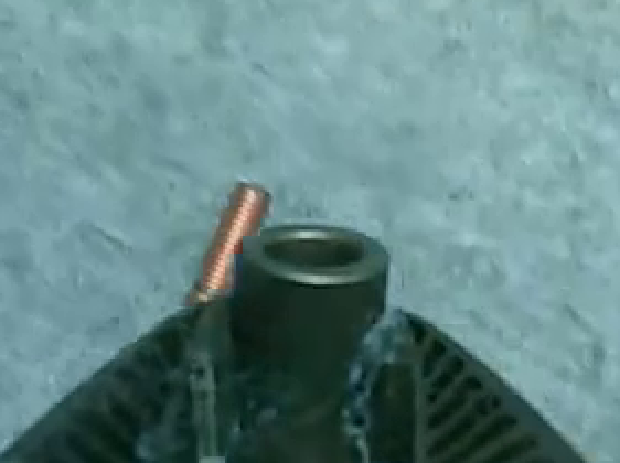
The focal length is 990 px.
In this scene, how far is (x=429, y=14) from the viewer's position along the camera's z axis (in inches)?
9.42

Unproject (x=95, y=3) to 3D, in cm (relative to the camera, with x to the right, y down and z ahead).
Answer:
(-5.3, -5.7, 24.6)

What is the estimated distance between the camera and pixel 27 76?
250mm

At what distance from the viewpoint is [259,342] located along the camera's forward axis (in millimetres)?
113

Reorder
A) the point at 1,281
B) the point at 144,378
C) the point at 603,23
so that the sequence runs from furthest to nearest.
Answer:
the point at 1,281 → the point at 603,23 → the point at 144,378

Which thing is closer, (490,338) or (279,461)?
(279,461)

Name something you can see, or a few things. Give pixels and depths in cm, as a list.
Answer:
- dark sleeve [305,380]: 11.2 cm

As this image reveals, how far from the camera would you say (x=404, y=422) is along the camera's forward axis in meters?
0.113

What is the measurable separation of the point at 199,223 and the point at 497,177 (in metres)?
0.075

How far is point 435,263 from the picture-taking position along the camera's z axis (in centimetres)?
24.6

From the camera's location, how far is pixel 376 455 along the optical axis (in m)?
0.118

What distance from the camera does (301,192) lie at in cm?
24.7

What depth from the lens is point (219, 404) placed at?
11.4cm

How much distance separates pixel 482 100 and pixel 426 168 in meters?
0.022

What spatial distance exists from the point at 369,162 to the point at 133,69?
2.49 inches

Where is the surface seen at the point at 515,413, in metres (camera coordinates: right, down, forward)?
(0.021, 0.019, 0.105)

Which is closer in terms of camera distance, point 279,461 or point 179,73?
point 279,461

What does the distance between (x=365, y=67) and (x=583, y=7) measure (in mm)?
55
